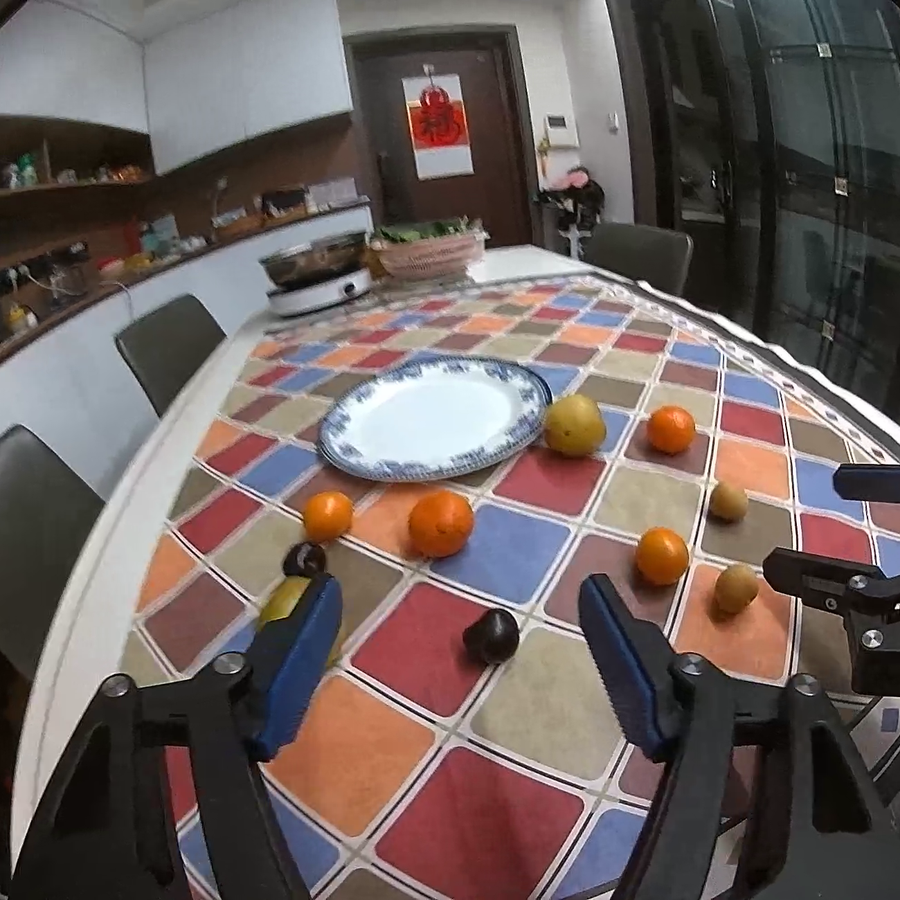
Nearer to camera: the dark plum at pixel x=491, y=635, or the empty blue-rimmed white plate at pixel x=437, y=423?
The dark plum

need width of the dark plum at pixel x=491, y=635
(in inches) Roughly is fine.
1 in

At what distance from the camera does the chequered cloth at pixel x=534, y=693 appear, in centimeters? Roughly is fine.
18 cm

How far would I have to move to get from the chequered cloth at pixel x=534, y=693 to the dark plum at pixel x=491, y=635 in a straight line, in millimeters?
36 mm

